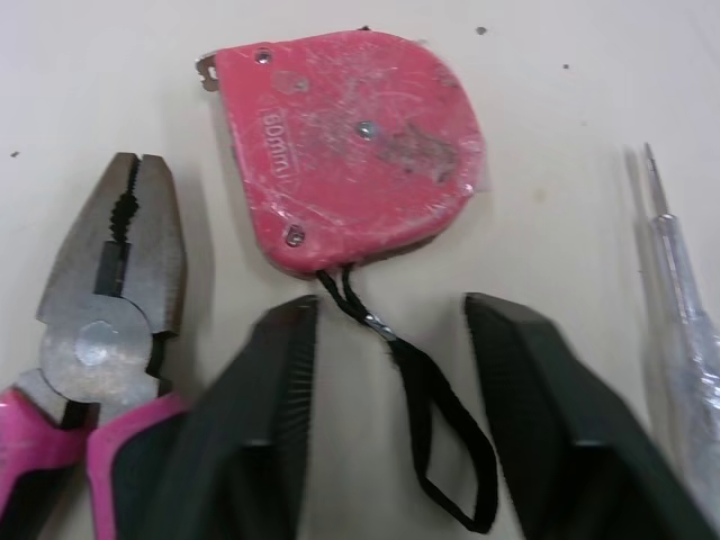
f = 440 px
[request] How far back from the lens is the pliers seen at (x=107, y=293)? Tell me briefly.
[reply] About 8.9 cm from the camera.
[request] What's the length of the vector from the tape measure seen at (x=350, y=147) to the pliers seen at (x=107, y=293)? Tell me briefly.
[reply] Best guess: 6.3 cm.
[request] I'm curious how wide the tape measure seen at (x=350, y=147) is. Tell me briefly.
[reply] roughly 6.1 cm
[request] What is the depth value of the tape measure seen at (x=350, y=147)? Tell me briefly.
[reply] 10.8 cm, roughly.
